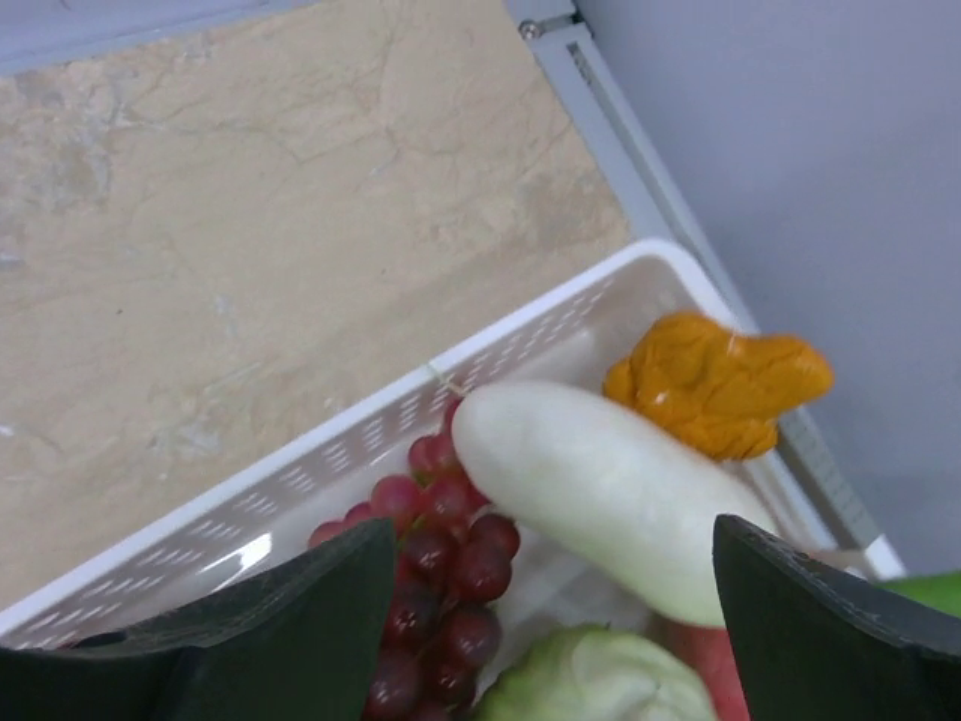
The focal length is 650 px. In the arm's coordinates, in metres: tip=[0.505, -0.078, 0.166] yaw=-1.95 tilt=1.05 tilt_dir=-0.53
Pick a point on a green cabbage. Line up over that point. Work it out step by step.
Green cabbage: pixel (590, 675)
Going straight down, the gripper lands at: (487, 542)
Offset right in the image ≈ 0.031 m
Offset up in the image ≈ -0.042 m
Image right, in the arm's axes = (cos(yaw), sin(yaw)) = (cos(-1.95), sin(-1.95)) = (-0.370, -0.929)
Image up, in the arm's axes = (-sin(yaw), cos(yaw)) = (0.929, -0.370)
Move = offset right × image right + offset up × image up = 0.031 × (-0.370, -0.929) + (-0.042) × (0.929, -0.370) = (-0.050, -0.013) m
Target = tip + move = (0.505, -0.078) + (-0.050, -0.013) = (0.455, -0.091) m
Distance to move = √((-0.050)² + (-0.013)²) = 0.052 m
Lined up already (within 0.02 m)? 0.052 ≥ 0.02, so no
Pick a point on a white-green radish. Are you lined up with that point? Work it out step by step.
White-green radish: pixel (578, 466)
Going straight down, the gripper lands at: (487, 542)
Offset right in the image ≈ 0.023 m
Offset up in the image ≈ 0.022 m
Image right, in the arm's axes = (cos(yaw), sin(yaw)) = (cos(-1.95), sin(-1.95)) = (-0.370, -0.929)
Image up, in the arm's axes = (-sin(yaw), cos(yaw)) = (0.929, -0.370)
Move = offset right × image right + offset up × image up = 0.023 × (-0.370, -0.929) + 0.022 × (0.929, -0.370) = (0.012, -0.030) m
Target = tip + move = (0.505, -0.078) + (0.012, -0.030) = (0.517, -0.108) m
Distance to move = √(0.012² + (-0.030)²) = 0.032 m
Lined up (within 0.02 m)? 0.032 ≥ 0.02, so no
